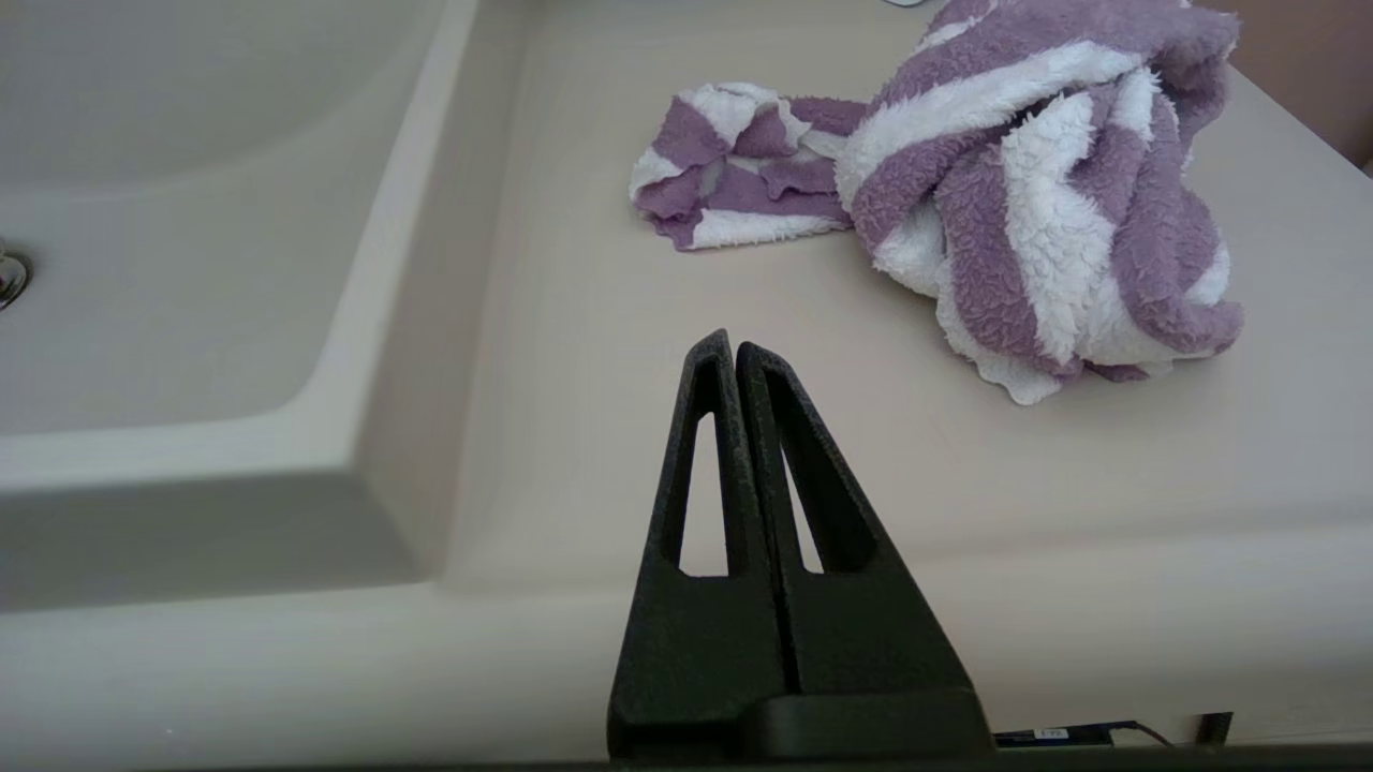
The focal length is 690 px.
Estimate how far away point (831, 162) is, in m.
0.291
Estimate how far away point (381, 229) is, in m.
0.210
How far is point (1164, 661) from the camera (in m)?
0.179
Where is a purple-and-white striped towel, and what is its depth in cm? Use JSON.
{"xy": [999, 173], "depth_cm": 20.1}
